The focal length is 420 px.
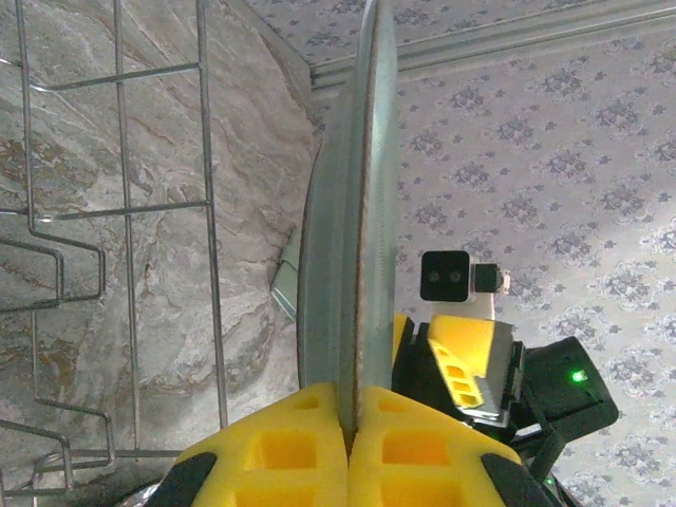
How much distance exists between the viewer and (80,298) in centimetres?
26.9

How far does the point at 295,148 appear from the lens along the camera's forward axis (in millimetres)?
579

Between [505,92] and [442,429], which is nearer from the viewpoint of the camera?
[442,429]

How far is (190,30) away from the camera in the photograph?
0.389 meters

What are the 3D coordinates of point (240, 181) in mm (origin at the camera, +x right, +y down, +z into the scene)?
(-112, -80, 452)

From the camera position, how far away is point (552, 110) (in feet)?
1.922

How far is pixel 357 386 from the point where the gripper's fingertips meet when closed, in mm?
22

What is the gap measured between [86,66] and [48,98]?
0.042 m

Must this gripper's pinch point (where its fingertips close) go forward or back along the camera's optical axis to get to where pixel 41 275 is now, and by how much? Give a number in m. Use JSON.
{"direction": "forward", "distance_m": 0.160}

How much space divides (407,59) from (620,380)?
1.822ft

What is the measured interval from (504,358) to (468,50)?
514 millimetres

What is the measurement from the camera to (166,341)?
34.5 centimetres

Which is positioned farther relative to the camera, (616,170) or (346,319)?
(616,170)

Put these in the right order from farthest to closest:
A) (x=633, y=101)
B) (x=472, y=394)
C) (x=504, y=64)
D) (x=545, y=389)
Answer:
(x=504, y=64) → (x=633, y=101) → (x=545, y=389) → (x=472, y=394)

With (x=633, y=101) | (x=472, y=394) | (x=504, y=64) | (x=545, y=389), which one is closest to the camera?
(x=472, y=394)

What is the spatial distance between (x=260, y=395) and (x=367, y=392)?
41.9 cm

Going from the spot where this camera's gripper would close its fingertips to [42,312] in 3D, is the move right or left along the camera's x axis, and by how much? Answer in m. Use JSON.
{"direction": "left", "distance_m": 0.187}

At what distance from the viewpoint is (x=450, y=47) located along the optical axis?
61.1cm

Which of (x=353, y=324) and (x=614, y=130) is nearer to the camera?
(x=353, y=324)

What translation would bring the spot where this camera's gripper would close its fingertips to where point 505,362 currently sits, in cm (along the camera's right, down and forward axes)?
(10.0, 3.3, 16.6)

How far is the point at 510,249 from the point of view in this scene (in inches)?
23.96

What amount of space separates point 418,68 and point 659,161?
358 mm

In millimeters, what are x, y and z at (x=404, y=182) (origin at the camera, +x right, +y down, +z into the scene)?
(97, -115, 665)

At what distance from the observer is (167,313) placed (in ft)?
1.139

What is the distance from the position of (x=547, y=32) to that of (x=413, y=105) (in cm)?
20.6

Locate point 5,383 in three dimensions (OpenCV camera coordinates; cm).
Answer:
(-19.2, 7.4, 23.3)

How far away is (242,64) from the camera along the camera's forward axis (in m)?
0.467
